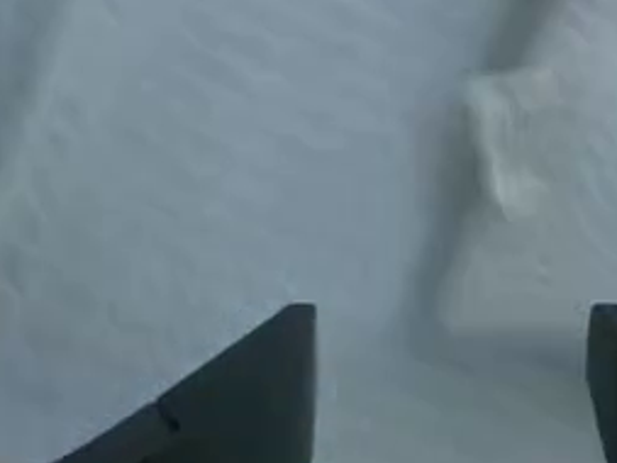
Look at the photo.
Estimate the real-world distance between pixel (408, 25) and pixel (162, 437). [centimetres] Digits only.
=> 13.7
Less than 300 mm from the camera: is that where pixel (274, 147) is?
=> Yes
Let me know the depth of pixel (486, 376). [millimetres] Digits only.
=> 185
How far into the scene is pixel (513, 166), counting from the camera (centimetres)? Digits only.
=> 18.8
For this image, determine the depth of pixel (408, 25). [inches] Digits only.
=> 7.2
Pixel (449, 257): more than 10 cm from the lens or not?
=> Yes
